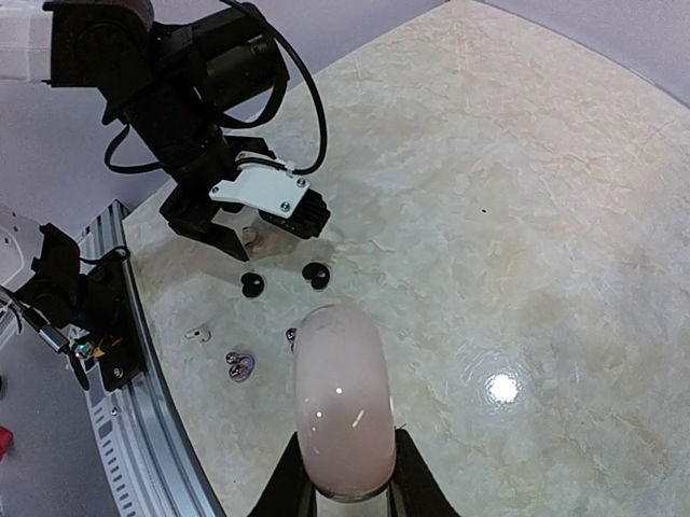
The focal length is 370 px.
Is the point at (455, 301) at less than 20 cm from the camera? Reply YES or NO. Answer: NO
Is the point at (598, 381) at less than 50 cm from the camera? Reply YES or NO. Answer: YES
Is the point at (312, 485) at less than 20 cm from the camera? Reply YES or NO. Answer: YES
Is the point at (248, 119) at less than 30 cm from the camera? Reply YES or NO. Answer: NO
